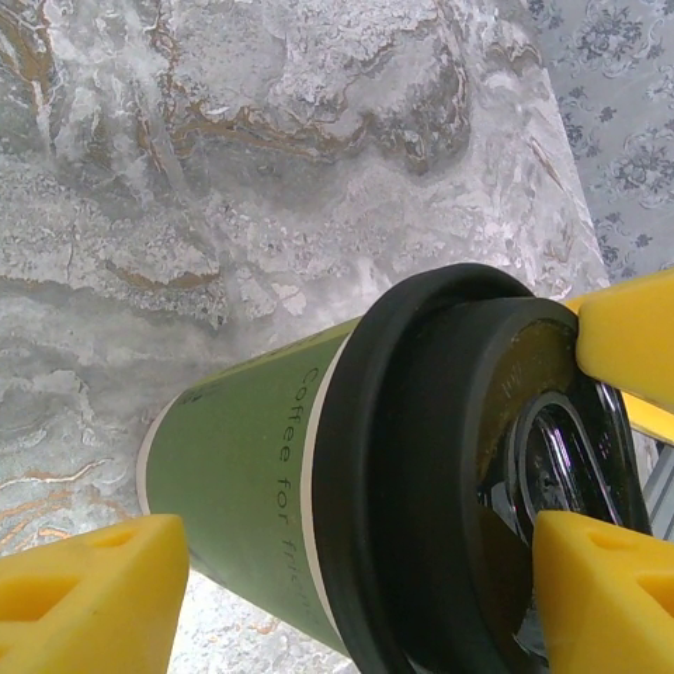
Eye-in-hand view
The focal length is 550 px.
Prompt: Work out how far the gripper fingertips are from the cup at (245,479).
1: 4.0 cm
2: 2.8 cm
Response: 2

